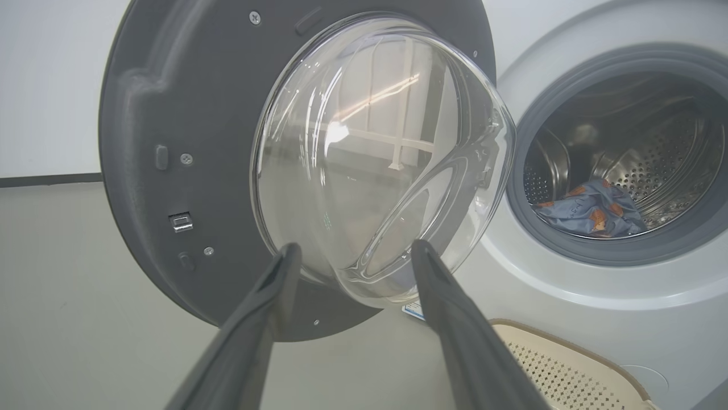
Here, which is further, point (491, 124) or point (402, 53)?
point (491, 124)

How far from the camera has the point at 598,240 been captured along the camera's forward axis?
1.603ft

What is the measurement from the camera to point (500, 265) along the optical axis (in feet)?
1.67

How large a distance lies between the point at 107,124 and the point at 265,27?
0.372 ft

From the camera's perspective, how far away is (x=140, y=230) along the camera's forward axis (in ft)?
0.61

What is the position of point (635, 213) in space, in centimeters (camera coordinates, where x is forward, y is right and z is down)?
(48.4, 49.6, 2.9)

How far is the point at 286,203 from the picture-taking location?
226 millimetres

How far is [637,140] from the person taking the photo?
59.3cm

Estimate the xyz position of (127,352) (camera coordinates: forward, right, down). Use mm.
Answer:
(536, -473, 312)

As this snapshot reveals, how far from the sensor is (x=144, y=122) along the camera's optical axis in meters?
0.16

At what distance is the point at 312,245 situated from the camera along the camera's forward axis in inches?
9.48

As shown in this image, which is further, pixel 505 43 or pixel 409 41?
pixel 505 43

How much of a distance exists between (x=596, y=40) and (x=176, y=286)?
545mm

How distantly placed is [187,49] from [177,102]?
32mm

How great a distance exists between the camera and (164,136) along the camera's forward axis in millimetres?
170

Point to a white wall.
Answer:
[51, 85]

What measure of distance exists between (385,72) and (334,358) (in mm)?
563

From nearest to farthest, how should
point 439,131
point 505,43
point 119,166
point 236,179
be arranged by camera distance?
point 119,166
point 236,179
point 439,131
point 505,43
